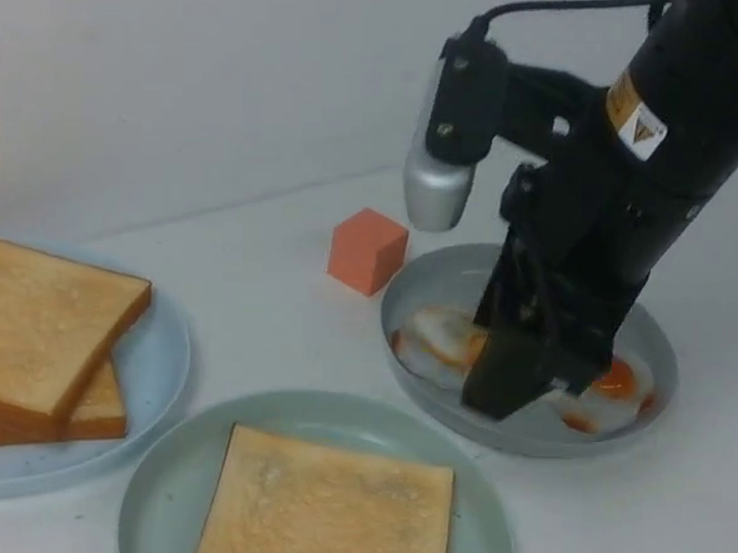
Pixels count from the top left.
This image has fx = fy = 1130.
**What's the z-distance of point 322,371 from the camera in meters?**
approx. 0.648 m

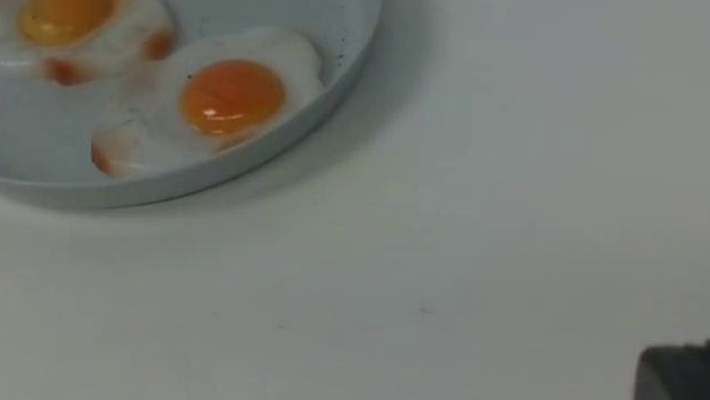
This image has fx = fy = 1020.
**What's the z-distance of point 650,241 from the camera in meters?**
approx. 0.299 m

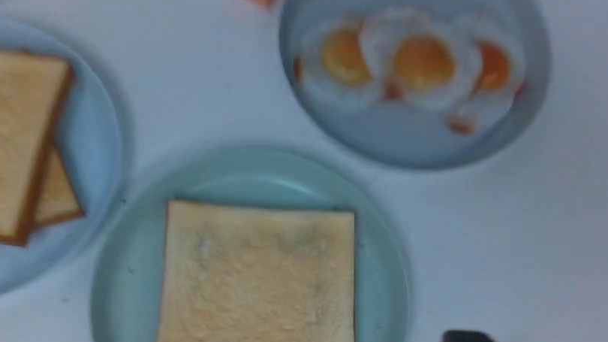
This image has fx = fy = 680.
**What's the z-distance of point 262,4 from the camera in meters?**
approx. 0.494 m

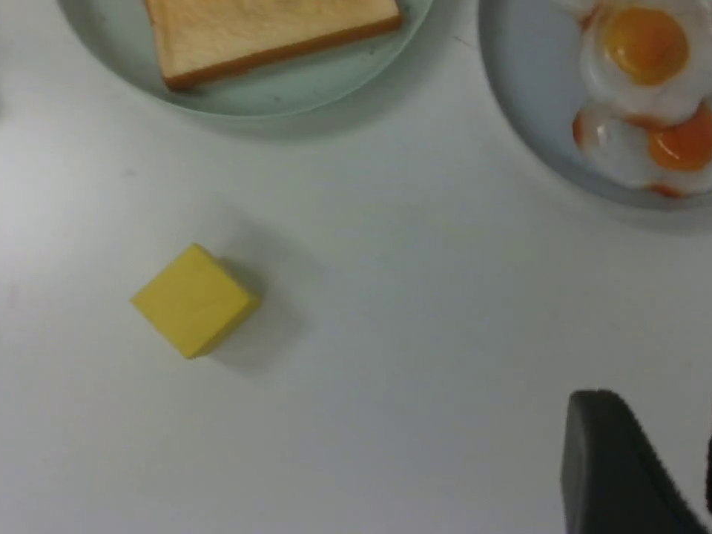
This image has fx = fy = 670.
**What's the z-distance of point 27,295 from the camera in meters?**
approx. 0.316 m

